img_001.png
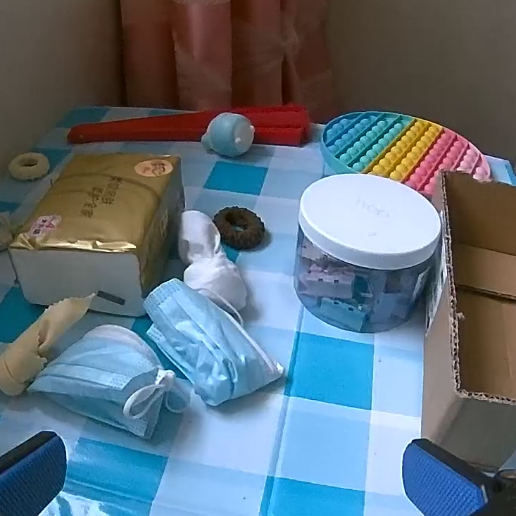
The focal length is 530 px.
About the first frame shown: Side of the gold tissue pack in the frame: left.
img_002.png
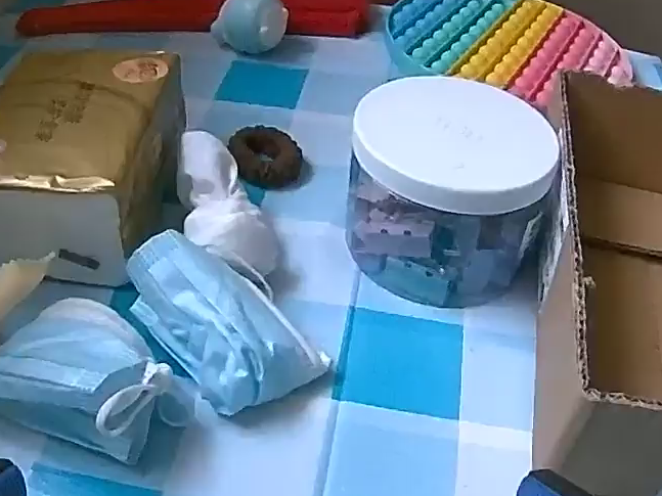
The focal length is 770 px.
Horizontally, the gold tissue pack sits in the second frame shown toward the left.
